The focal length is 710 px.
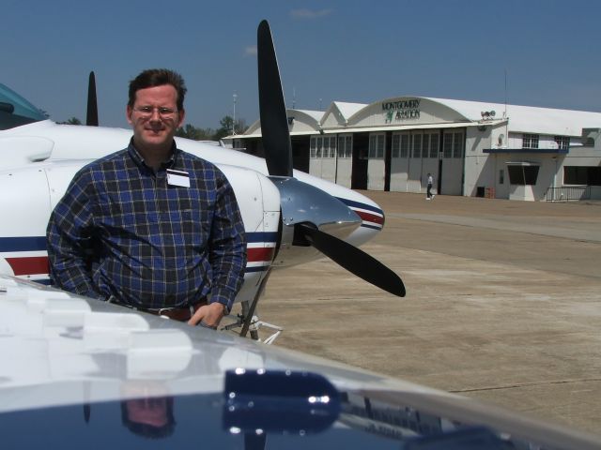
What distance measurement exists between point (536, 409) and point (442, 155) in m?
45.1

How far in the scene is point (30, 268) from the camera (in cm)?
377

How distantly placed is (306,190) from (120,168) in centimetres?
238

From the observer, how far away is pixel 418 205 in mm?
36250

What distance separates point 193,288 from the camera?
10.4 ft

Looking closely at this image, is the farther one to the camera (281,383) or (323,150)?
(323,150)

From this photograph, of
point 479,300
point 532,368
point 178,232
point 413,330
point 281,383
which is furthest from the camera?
point 479,300

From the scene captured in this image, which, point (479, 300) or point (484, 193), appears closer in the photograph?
point (479, 300)

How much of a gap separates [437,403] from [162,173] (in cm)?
197

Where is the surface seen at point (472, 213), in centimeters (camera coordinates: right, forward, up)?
(765, 3133, 52)

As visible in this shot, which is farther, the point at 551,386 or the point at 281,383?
the point at 551,386

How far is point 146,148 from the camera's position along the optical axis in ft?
10.2

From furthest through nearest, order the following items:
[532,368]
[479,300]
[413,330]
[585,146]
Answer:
[585,146] > [479,300] > [413,330] > [532,368]

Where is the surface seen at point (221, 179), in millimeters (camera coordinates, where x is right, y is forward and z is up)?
(-371, 3299, 213)

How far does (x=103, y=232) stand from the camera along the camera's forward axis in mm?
3133

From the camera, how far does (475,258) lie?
15.4 meters

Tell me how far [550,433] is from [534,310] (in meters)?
8.64

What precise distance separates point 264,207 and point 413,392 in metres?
3.28

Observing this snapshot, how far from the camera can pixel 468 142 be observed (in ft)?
153

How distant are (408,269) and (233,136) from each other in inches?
2021

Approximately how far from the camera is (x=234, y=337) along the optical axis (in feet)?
6.85

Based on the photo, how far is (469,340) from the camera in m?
7.62

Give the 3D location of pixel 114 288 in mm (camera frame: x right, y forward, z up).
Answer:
(-826, 3127, -281)
